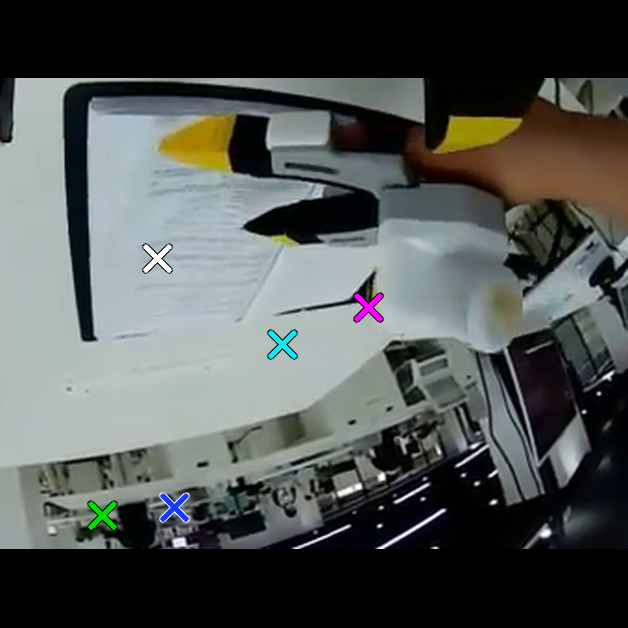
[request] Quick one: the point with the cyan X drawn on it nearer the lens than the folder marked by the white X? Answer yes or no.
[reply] no
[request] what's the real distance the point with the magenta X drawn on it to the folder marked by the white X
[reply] 0.416 m
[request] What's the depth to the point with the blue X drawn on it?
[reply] 3.939 m
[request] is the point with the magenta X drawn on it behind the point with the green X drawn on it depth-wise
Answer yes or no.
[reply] no
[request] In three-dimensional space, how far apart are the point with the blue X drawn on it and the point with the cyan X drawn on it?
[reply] 4.232 m
